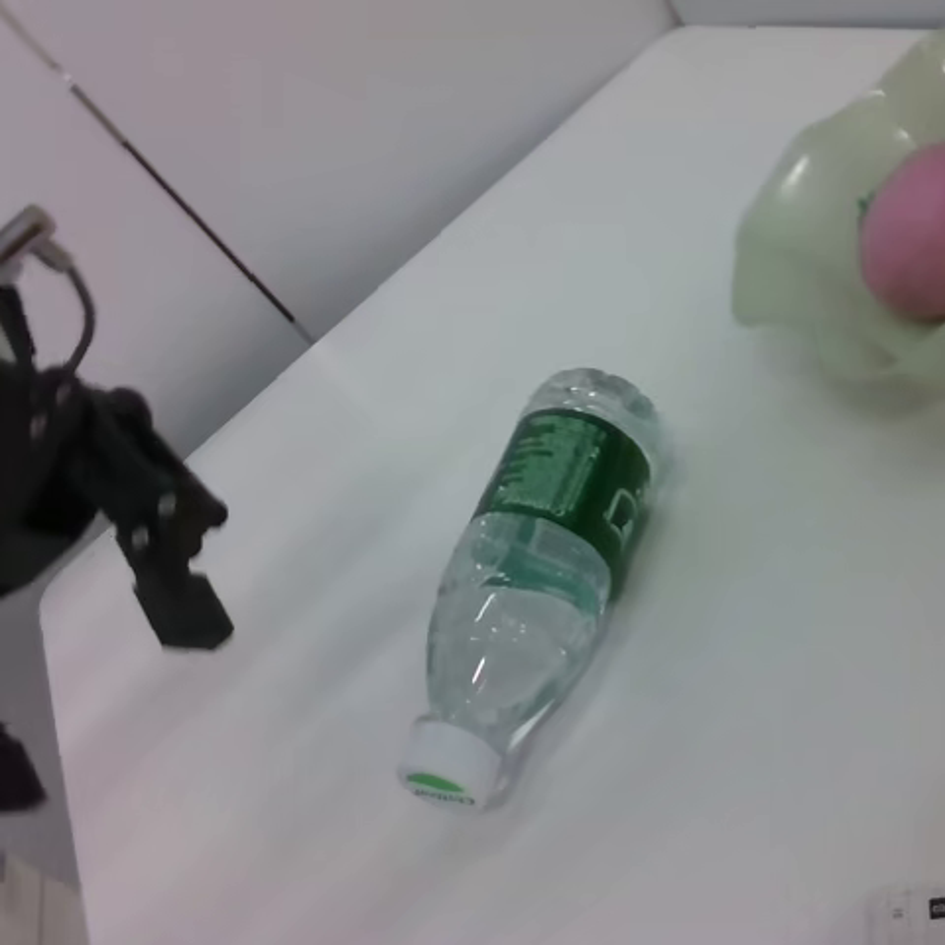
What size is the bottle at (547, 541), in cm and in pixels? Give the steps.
True size ≈ 17.8 cm
Endpoints: (442, 804), (613, 377)
Apparent size = √((613 - 442)² + (804 - 377)²) = 460 px
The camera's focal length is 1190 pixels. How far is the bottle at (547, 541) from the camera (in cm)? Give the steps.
Distance = focal length × true size / apparent size = 1190 × 17.8 / 460 = 46.0 cm
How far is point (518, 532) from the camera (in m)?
0.428
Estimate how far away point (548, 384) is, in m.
0.485
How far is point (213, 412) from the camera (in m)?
0.856
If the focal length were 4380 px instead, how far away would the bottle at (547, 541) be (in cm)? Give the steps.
Distance = focal length × true size / apparent size = 4380 × 17.8 / 460 = 169.5 cm
